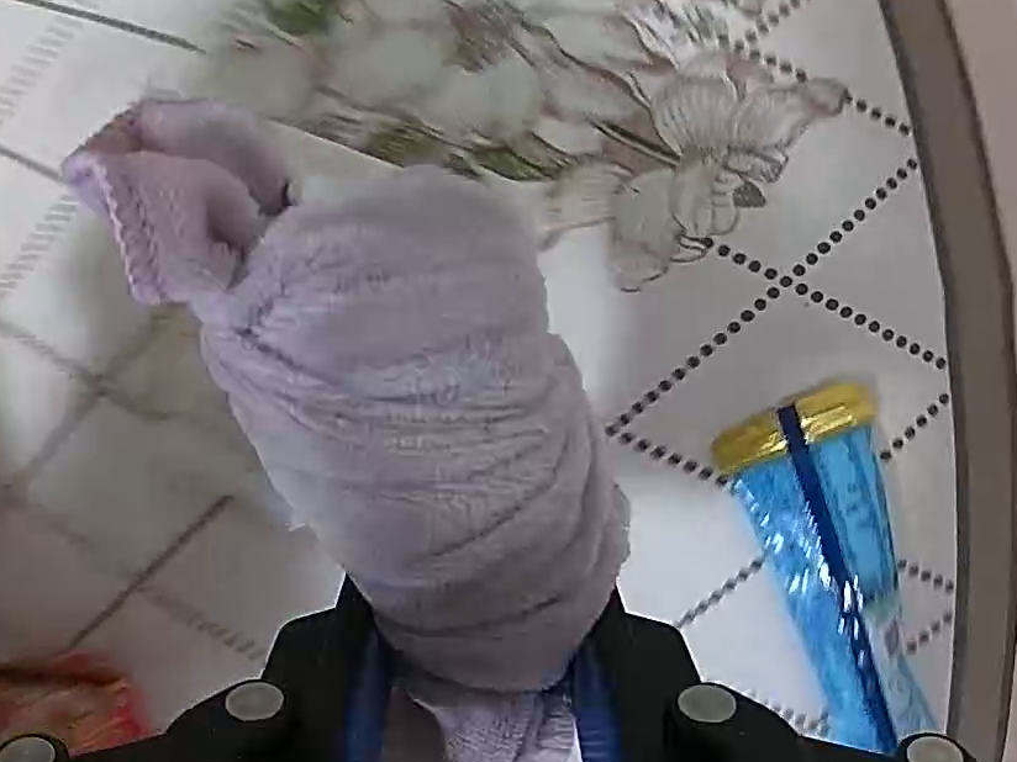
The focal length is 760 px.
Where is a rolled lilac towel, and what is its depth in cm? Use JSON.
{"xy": [410, 390], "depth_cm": 8.1}
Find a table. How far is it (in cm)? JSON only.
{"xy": [854, 291], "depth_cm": 18.5}
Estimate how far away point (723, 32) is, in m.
0.187
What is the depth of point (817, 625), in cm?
18.2
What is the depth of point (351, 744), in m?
0.076
